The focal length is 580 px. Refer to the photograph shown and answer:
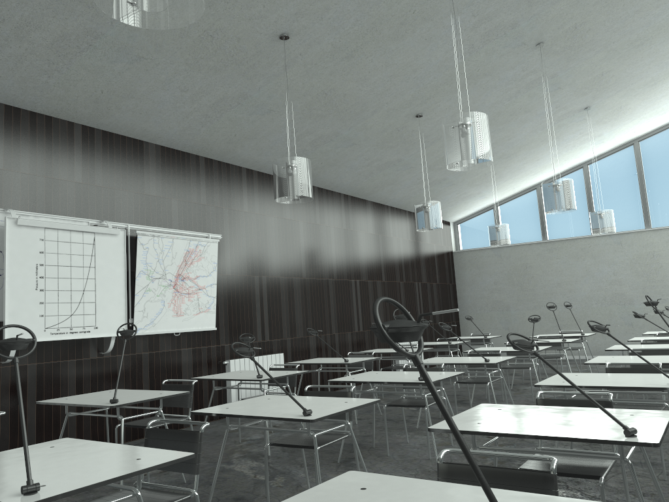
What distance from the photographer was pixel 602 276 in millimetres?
11899

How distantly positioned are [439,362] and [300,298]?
327 centimetres

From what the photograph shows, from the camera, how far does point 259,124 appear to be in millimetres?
7007

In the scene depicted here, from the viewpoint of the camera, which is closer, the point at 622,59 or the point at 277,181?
the point at 277,181

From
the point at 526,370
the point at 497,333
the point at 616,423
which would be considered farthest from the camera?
the point at 497,333

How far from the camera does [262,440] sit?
5666 mm

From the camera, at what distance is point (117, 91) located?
565cm

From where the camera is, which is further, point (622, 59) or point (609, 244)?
point (609, 244)

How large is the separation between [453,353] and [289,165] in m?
8.94

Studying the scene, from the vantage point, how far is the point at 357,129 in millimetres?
7877

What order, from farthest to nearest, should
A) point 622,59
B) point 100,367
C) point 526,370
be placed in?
1. point 526,370
2. point 622,59
3. point 100,367

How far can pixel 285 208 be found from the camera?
8588mm

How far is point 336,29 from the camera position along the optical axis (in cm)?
578

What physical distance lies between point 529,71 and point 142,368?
20.2ft

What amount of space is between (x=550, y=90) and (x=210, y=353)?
6114 millimetres

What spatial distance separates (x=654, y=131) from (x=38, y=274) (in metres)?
11.6

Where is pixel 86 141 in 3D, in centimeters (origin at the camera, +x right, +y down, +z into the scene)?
(-256, -113, 597)

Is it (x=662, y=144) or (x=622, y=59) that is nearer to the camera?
(x=622, y=59)

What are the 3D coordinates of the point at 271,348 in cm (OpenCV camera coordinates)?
(-86, 134, 793)

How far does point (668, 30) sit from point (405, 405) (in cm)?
655

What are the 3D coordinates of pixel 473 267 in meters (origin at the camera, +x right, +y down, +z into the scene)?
(3.22, 0.39, 13.45)

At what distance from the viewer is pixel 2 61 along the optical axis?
190 inches

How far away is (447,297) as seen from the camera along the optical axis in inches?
517
